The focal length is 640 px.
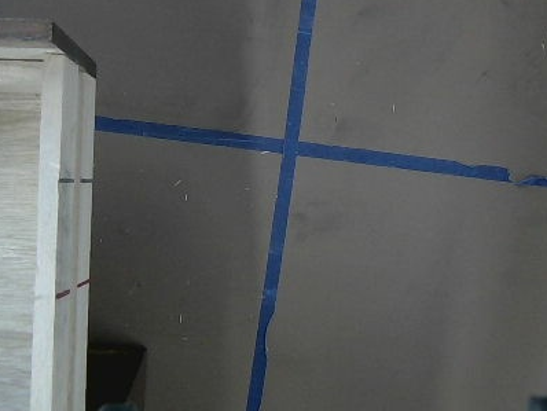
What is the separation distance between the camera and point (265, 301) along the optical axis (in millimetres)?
455

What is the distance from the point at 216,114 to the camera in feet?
1.42

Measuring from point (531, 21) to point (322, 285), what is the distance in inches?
9.05

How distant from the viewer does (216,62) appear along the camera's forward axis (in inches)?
16.75

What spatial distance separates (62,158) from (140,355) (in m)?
0.21

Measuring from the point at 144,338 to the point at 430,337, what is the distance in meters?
0.20

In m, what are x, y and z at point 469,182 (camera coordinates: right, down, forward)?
(0.136, -0.016, 0.443)

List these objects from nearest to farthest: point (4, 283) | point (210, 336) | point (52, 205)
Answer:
point (52, 205)
point (4, 283)
point (210, 336)

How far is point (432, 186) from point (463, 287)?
0.254 feet

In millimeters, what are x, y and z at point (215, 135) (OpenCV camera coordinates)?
(-40, -48, 434)

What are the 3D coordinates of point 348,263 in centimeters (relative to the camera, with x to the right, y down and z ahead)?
(5.3, 4.1, 45.2)

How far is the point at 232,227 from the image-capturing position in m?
0.45

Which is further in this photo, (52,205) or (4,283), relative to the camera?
(4,283)

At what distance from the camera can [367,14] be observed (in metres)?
0.42

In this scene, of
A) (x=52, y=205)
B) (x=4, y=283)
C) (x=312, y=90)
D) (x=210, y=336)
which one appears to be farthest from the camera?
(x=210, y=336)

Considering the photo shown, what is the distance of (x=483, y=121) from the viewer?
0.44m

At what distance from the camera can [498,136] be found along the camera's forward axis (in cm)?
43.8

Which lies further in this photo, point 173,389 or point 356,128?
point 173,389

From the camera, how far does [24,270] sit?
33.1 centimetres

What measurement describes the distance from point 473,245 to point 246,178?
0.547 ft

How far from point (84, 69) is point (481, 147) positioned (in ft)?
0.88

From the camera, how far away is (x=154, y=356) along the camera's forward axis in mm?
461

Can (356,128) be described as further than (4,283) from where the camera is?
Yes
